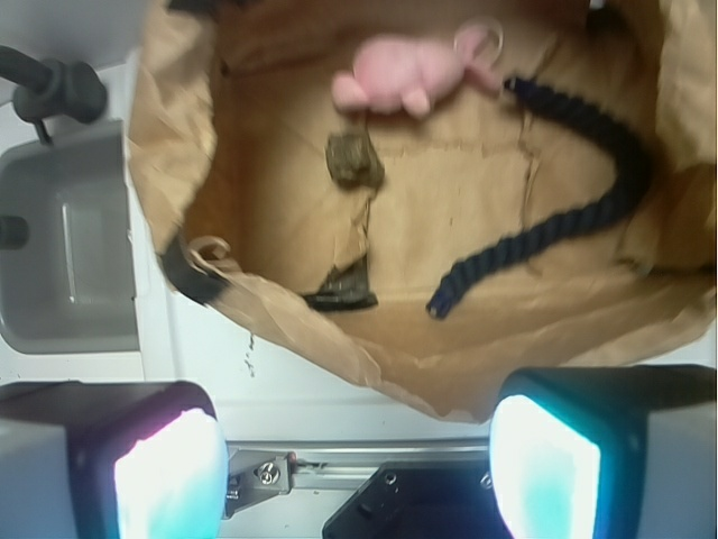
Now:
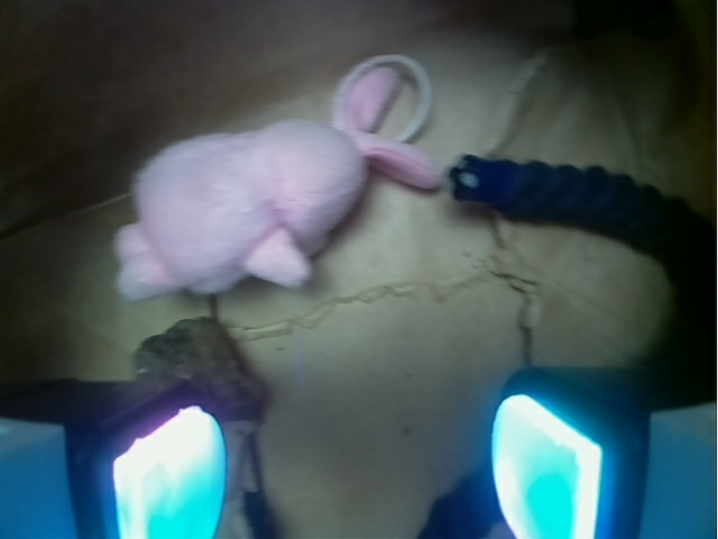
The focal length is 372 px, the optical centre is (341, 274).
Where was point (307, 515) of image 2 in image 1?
[387, 254]
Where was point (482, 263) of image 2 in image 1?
[512, 139]
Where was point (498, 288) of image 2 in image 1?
[517, 154]
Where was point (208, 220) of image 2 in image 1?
[394, 71]
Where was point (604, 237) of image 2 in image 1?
[580, 138]
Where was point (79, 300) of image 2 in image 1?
[292, 116]
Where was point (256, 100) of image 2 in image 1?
[415, 30]
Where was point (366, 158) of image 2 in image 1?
[464, 68]
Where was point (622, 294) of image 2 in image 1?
[585, 172]
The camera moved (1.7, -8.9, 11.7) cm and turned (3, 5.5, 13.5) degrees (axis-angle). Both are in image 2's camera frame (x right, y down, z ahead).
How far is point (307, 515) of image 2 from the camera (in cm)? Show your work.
Same point in image 1: (387, 254)
Lens distortion: too large to triangulate
Estimated depth ≈ 12.7 cm
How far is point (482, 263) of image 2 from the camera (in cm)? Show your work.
Same point in image 1: (512, 139)
Lens distortion: small
Corrected for the turn = (512, 139) rotated by (-3, -5.5, -13.5) degrees = (436, 135)
Parallax in y = 135 - 263 = -128 px
Pixels from centre = 135 - 274 = -139 px
Depth = (focal length * move down - pixels from centre * move ahead) / parallax = (372 * (-8.9) - (-139) * 11.7) / (-128) = (-3310.8 - (-1626.3)) / (-128) = -1684.5 / (-128) = 13.2 cm
